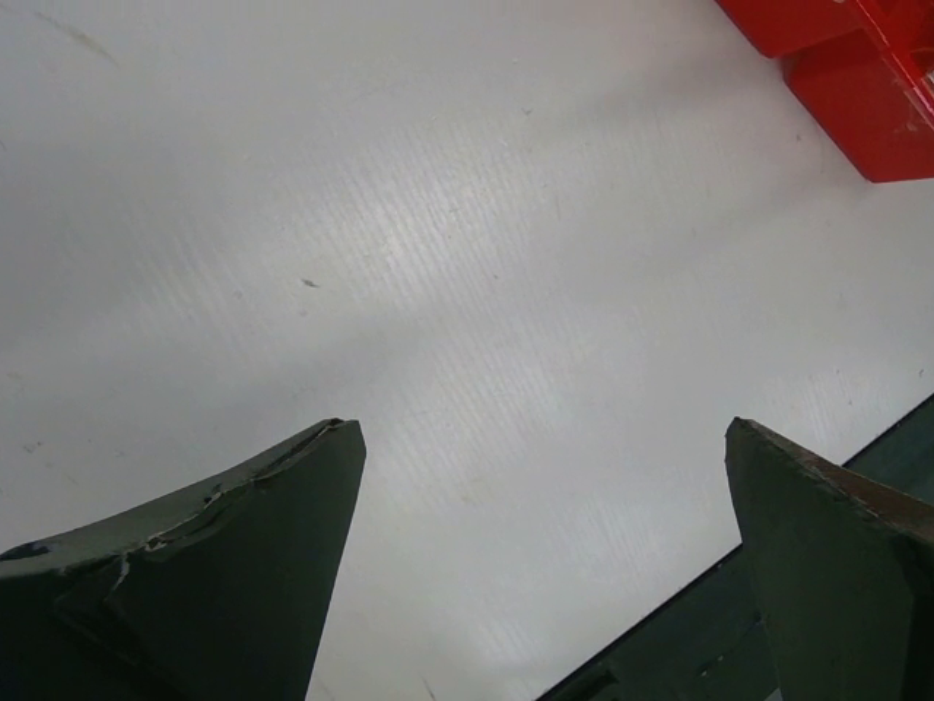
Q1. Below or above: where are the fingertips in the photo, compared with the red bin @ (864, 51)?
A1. below

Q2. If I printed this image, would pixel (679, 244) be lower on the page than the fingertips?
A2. no

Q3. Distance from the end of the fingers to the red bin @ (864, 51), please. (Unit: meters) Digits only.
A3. 0.292

